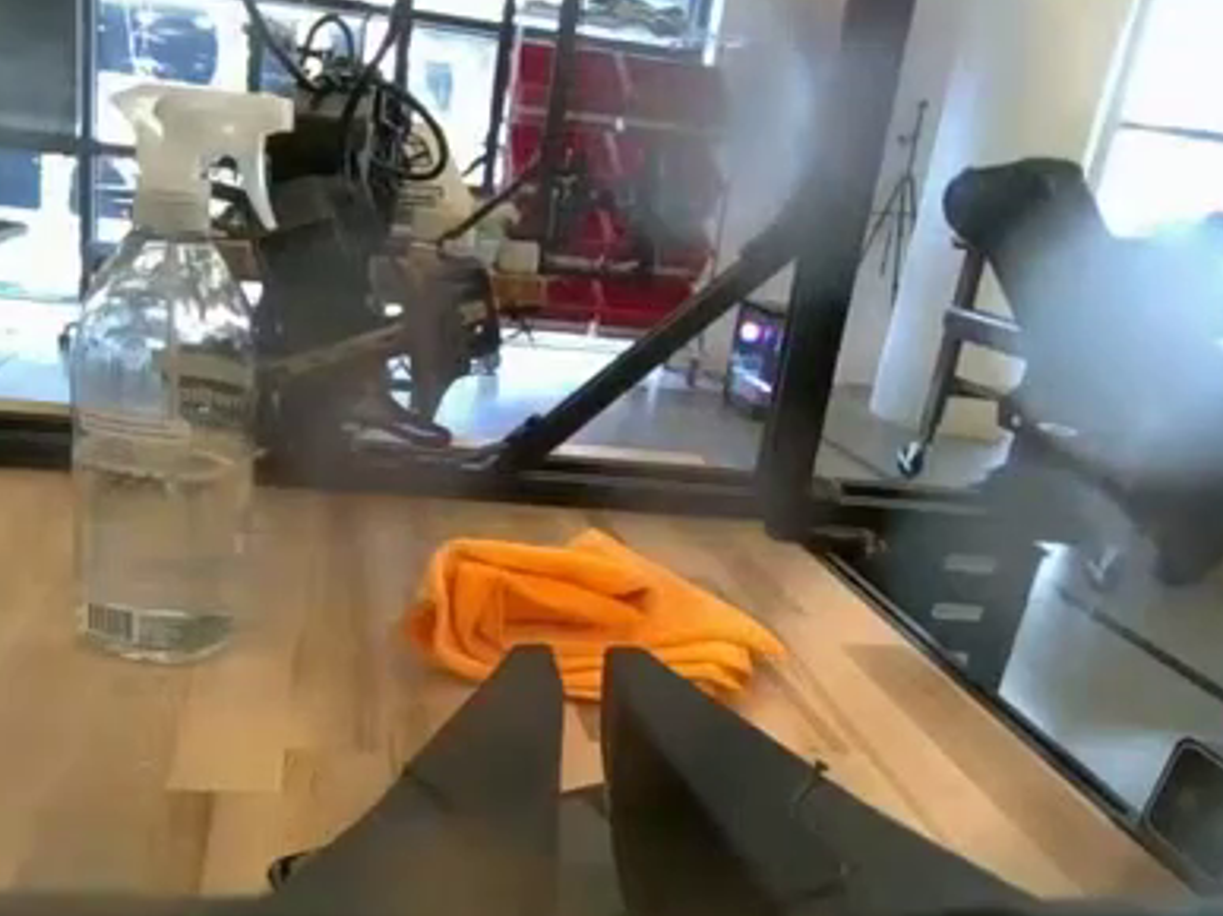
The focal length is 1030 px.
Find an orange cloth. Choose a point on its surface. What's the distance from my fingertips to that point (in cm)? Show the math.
Where the fingertips would meet: pixel (589, 704), depth ≈ 11.0 cm
Orange cloth: pixel (583, 598), depth ≈ 52.9 cm
Ahead = object depth - fingertip depth = 52.9 - 11.0 = 41.9 cm
Right of the fingertips ≈ 3.5 cm
Down from the fingertips ≈ 1.9 cm
Total distance = √(ahead² + right² + down²) = √(41.9² + 3.5² + 1.9²) = 42.1 cm
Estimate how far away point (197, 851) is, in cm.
36.0
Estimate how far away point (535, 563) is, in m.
0.53
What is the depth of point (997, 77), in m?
3.15
